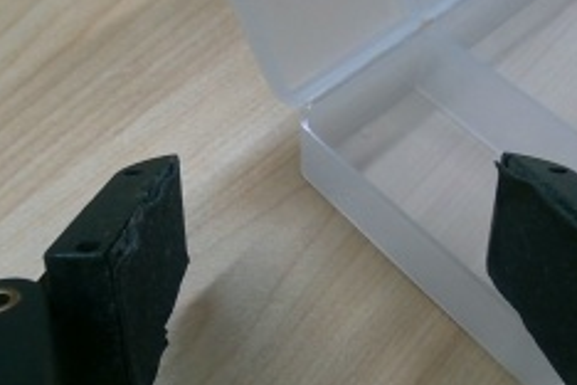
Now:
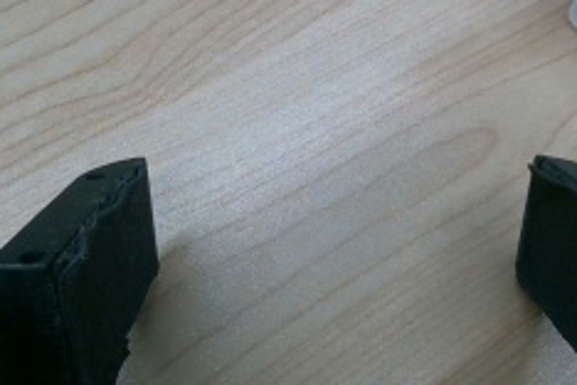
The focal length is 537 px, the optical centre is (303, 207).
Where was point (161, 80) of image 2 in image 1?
out of view
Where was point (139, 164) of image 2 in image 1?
on the gripper
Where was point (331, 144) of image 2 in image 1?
hidden
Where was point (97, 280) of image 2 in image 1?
on the gripper
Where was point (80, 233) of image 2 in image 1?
on the gripper
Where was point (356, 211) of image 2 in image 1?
out of view
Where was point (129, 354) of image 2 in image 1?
on the gripper
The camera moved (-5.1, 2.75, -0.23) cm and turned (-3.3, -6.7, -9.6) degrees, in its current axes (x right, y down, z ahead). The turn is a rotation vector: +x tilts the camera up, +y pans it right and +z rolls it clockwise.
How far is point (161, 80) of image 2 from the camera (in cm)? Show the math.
Match in image 1: out of view, so can't triangulate
Depth by eye ≈ 12.2 cm
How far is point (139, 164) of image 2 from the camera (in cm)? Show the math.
Match in image 1: it moves with the camera, so can't triangulate
Depth by eye ≈ 9.1 cm
